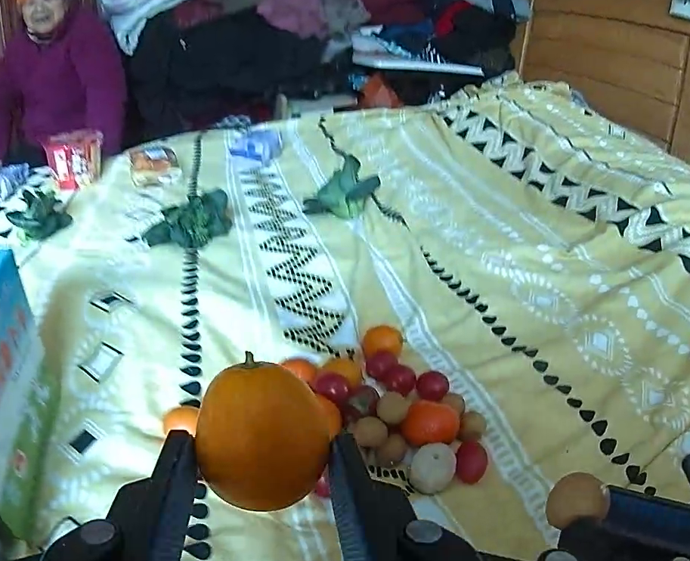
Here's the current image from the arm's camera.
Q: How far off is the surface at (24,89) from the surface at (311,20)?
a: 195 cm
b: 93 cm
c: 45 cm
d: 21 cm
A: b
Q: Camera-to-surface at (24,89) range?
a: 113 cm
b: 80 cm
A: a
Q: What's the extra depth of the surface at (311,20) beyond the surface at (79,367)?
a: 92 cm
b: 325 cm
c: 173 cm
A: a
